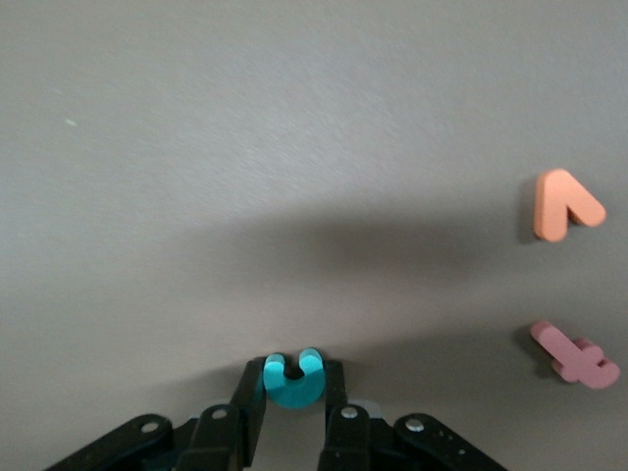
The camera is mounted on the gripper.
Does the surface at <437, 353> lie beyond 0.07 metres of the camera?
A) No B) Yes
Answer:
B)
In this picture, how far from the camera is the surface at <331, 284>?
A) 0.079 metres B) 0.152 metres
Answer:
B)
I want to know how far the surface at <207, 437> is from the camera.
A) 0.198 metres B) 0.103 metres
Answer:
B)
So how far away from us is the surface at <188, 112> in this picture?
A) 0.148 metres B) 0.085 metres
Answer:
A)
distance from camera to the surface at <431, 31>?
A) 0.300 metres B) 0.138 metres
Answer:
B)
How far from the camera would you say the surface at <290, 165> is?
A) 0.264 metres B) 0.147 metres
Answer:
B)
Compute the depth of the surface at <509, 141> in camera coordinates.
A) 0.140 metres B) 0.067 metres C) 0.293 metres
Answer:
A)
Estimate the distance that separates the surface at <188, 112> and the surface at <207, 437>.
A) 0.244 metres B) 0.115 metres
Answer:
B)
